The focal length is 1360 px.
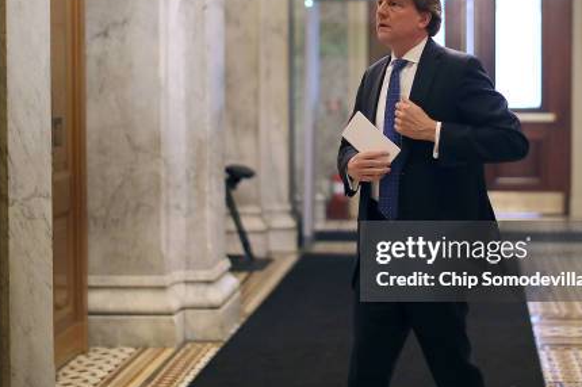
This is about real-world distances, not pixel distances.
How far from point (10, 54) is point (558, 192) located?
904cm

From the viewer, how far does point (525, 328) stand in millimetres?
7426

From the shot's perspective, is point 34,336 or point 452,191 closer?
point 452,191

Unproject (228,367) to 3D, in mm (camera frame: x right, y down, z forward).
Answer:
(-293, 808, 6315)

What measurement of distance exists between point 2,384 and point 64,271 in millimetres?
2167

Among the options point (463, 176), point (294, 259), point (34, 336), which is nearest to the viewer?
point (463, 176)

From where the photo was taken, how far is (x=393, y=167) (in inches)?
149

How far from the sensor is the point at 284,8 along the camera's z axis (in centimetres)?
1080

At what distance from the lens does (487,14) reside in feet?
36.4

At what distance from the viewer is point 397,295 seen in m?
3.76

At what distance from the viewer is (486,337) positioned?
23.3ft

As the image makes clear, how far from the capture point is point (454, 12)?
38.0ft

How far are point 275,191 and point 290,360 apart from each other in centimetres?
439

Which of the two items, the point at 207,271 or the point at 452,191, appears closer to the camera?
the point at 452,191

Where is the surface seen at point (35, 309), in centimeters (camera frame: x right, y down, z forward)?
(-84, 38, 445)

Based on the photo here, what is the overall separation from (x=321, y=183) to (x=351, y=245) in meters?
1.19

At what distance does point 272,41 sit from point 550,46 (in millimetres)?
3133

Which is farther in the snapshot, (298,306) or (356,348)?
(298,306)

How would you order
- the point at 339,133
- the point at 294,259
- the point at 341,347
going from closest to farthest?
the point at 341,347 → the point at 294,259 → the point at 339,133

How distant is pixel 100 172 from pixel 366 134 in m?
3.14

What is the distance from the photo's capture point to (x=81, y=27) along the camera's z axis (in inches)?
257

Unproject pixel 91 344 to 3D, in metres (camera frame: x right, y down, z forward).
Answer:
(-0.99, 0.75, 6.74)

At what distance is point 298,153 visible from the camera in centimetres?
1133
